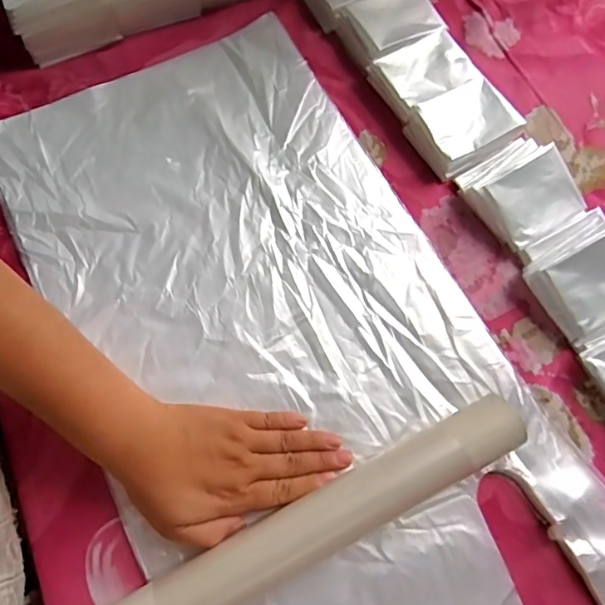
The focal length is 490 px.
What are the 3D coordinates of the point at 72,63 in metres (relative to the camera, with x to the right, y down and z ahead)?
(-0.228, -0.237, 0.452)

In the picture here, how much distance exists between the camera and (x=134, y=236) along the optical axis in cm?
40.6

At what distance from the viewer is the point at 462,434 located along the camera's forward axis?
1.185ft

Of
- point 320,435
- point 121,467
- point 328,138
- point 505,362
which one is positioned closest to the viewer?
point 121,467

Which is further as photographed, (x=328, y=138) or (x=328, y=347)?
(x=328, y=138)

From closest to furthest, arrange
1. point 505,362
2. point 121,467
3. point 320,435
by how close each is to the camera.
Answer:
point 121,467
point 320,435
point 505,362

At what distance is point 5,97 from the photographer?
0.425 m

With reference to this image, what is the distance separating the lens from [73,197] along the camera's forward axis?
40.7 cm

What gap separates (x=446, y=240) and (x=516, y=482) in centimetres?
19.7

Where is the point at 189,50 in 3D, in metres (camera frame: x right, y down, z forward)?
(-0.114, -0.255, 0.472)

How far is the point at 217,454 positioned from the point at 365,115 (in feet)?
1.116

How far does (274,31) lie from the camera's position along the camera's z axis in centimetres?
48.0

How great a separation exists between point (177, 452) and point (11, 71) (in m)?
0.399

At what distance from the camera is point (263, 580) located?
318 millimetres

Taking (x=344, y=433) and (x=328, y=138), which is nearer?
(x=344, y=433)

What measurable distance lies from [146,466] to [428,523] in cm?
20.3

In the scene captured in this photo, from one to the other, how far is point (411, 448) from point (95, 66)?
444 millimetres

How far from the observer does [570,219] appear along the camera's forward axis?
45.0cm

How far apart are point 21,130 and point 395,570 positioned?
46.9 centimetres

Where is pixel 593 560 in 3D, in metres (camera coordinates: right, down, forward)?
(0.197, 0.175, 0.371)

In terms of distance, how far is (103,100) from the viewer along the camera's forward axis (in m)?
0.441

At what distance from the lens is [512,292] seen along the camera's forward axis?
43.7cm

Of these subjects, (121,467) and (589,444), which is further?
(589,444)
